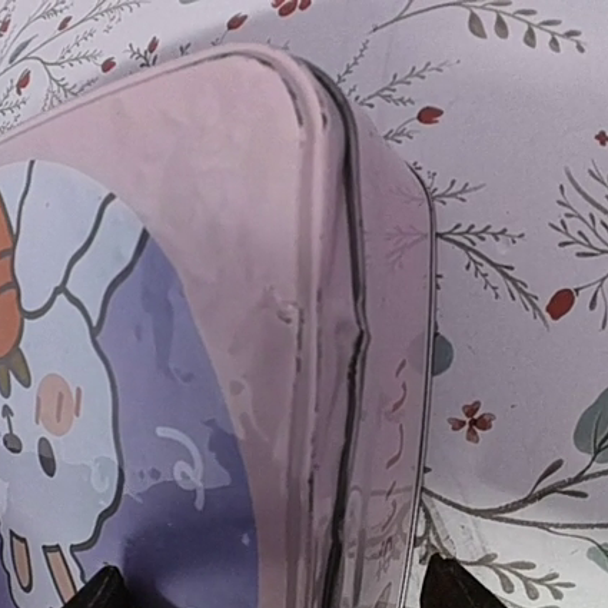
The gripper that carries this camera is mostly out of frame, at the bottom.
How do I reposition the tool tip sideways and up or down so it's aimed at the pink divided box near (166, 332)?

Left by 1.9 cm, then up by 5.5 cm

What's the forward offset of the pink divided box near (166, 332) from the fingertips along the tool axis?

1.0 cm

